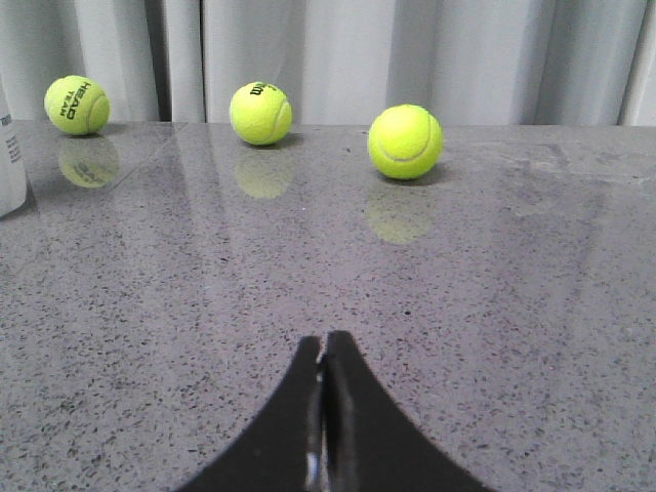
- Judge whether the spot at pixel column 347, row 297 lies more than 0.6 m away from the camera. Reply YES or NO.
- NO
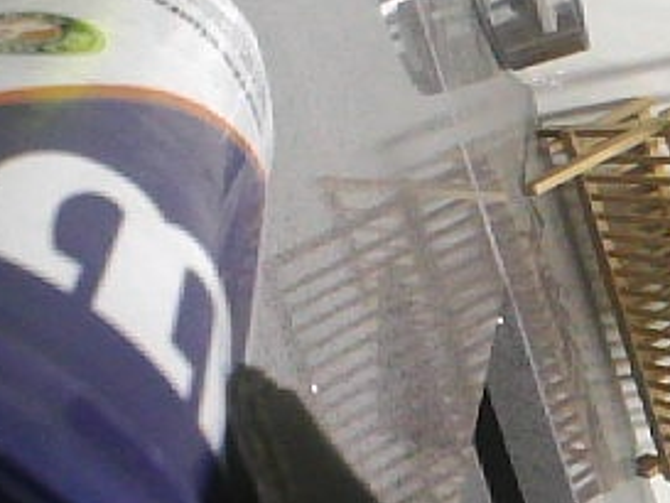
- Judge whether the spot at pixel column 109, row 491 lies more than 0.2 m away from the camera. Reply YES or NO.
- NO
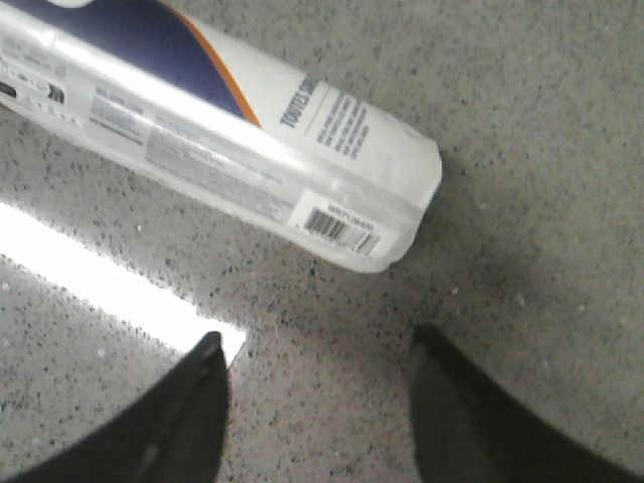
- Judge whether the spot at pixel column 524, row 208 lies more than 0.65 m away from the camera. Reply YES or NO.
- NO
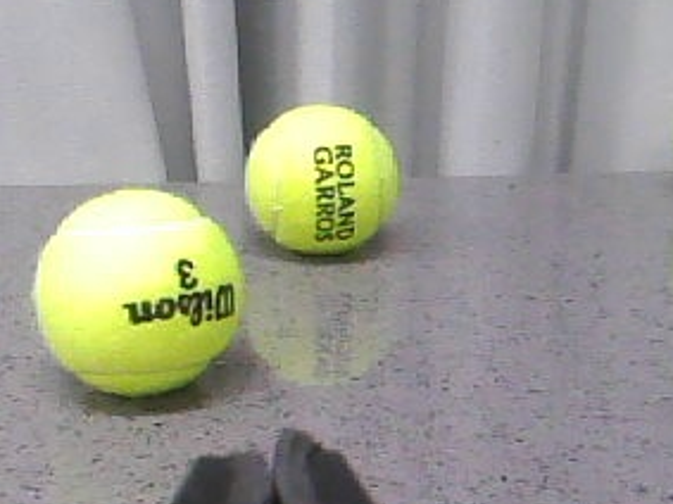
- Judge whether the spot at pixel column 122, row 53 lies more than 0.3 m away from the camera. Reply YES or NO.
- YES
